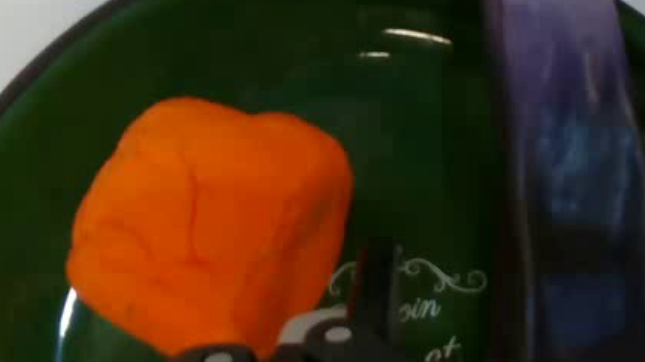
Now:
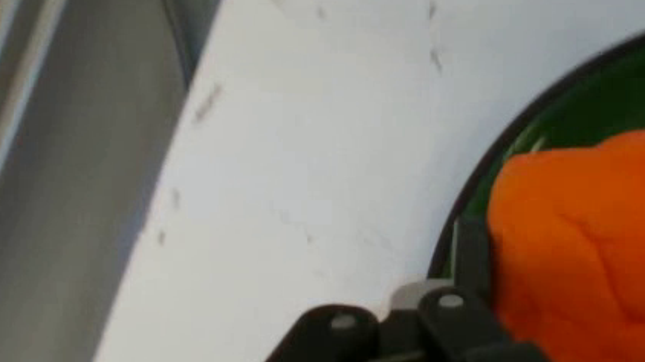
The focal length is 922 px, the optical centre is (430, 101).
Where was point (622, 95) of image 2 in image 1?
out of view
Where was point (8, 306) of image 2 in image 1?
out of view
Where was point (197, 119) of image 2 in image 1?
out of view
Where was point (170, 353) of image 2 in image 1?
out of view
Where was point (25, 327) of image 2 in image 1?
out of view
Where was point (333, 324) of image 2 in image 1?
on the gripper
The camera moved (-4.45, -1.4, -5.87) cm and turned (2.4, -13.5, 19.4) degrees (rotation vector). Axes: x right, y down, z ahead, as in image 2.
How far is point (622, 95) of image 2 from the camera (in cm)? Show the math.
Match in image 1: out of view, so can't triangulate
Depth ≈ 30.6 cm
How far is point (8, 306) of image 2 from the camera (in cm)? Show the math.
Match in image 1: out of view, so can't triangulate
Depth ≈ 55.6 cm
